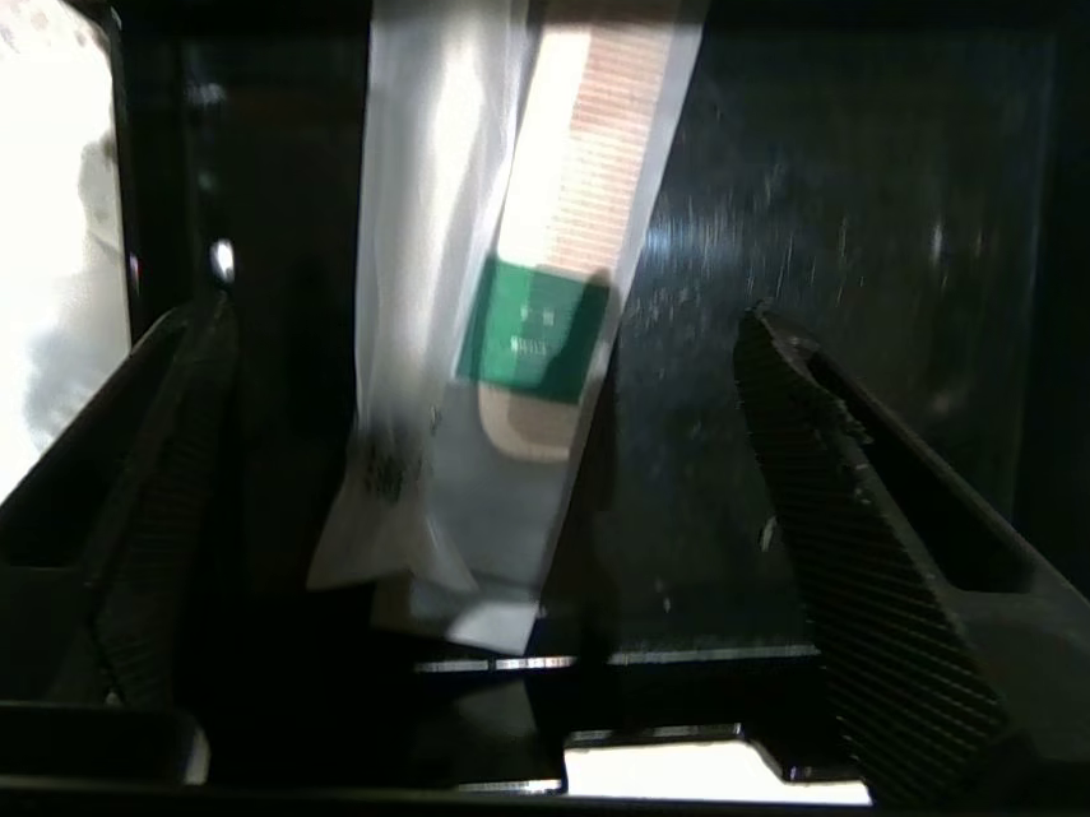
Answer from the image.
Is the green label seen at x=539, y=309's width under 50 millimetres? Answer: Yes.
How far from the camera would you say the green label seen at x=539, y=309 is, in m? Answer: 0.188
